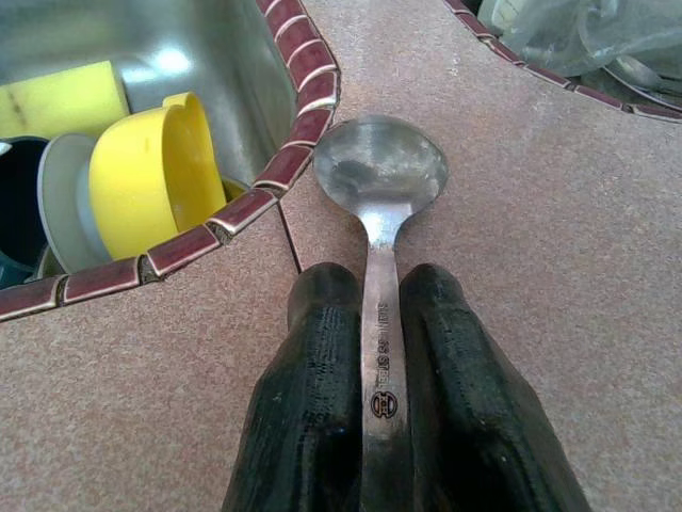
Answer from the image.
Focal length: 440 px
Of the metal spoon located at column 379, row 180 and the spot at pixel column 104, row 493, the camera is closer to the spot at pixel column 104, row 493.
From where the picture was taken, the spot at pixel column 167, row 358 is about 10.0cm away.
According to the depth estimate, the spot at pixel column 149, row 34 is 36.0cm from the camera.
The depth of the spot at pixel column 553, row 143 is 14.3cm.
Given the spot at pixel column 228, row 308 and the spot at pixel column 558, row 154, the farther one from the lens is the spot at pixel column 558, row 154.
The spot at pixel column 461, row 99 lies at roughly 15.4cm from the camera.
